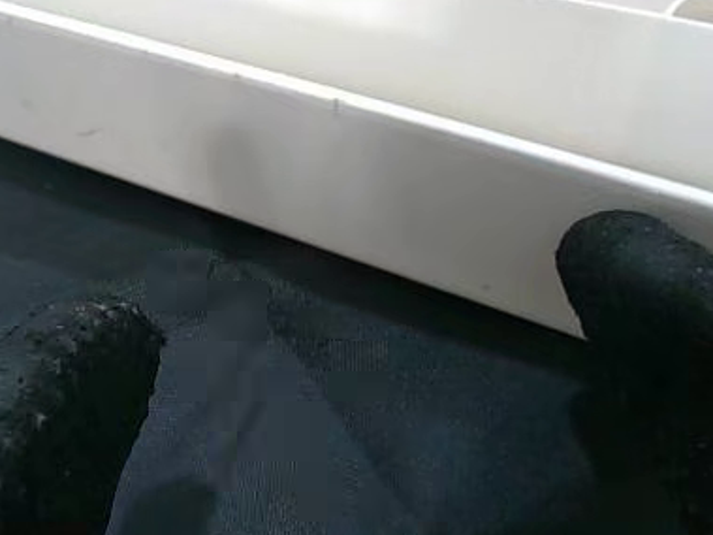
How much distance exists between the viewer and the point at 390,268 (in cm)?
13.5

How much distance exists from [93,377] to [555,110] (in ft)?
0.337

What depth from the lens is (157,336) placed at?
9.9 centimetres

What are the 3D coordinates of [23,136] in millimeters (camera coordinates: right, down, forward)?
(-73, -29, 162)

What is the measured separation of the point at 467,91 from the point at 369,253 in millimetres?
44

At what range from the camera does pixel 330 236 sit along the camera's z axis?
13.7cm

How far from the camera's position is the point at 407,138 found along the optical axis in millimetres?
112

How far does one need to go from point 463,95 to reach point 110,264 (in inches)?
3.29

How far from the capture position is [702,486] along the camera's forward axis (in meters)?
0.076

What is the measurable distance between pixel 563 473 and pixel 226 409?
0.061 meters

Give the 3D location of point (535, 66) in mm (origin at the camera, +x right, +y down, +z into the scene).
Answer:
(33, -38, 144)

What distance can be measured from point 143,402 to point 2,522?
0.113 feet

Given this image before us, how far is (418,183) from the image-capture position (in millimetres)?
117

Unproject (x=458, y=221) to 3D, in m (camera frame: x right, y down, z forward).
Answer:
(0.015, -0.007, 0.118)

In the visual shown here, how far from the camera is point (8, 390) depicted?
68 mm

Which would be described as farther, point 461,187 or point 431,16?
point 431,16

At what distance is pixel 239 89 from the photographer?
0.124 m

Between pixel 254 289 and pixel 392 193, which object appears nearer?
pixel 392 193

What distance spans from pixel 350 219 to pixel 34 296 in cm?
7.8

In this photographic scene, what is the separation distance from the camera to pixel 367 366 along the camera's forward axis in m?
0.148
